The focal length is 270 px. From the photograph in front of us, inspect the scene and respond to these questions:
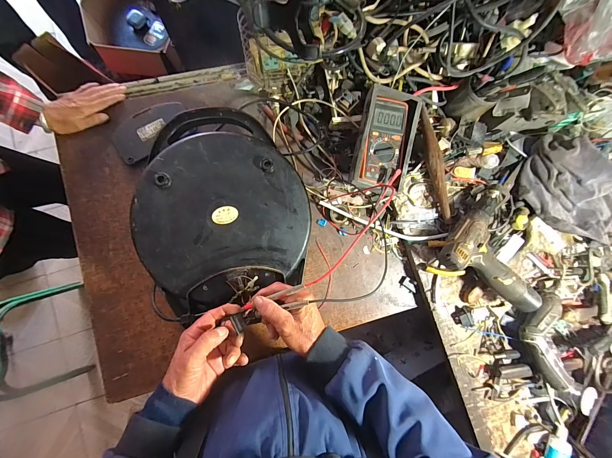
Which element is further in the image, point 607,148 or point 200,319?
point 607,148

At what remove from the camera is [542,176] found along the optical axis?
22.82 inches

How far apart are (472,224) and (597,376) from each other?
0.40m

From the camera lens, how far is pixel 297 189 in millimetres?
507

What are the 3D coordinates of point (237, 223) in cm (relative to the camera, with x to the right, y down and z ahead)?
(-12.1, -0.9, 48.5)

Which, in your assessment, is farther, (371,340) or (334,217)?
(371,340)

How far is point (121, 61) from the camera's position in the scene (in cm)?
116.5

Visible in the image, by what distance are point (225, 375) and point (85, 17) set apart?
5.005 ft

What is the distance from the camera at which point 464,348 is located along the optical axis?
566mm

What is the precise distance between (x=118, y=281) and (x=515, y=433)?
0.86 meters

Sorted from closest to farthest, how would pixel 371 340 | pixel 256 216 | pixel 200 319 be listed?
pixel 200 319, pixel 256 216, pixel 371 340

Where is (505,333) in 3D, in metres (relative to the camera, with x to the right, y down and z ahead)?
(0.412, 0.215, 0.564)

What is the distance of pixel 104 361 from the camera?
53.3 centimetres

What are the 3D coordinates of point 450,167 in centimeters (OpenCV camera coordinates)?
(32.5, -13.8, 61.4)

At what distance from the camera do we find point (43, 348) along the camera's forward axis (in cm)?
126.5

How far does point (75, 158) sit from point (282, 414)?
25.15 inches

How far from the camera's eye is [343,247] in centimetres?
60.2

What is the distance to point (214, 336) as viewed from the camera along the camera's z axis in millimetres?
379

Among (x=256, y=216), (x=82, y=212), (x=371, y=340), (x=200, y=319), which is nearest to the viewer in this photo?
(x=200, y=319)

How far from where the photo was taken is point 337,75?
2.014ft

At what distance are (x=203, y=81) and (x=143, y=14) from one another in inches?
37.33

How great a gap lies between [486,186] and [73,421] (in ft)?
6.07

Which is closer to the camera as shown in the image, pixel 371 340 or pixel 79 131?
pixel 79 131
